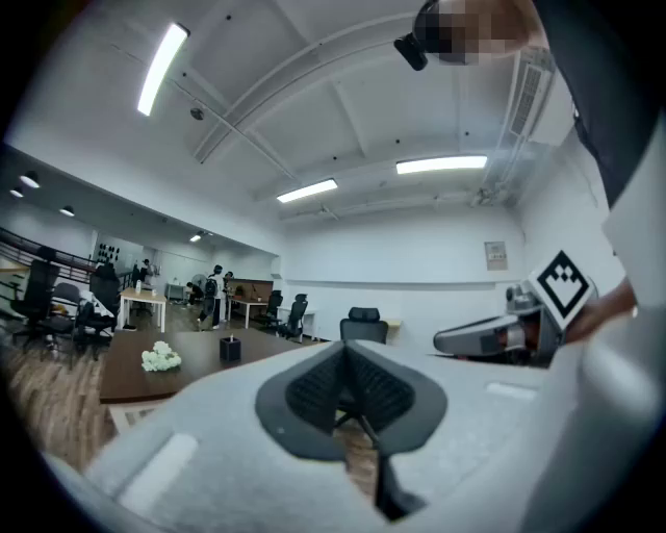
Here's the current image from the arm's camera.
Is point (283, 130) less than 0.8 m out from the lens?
No
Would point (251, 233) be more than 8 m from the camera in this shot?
No
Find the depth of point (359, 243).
3.70 m
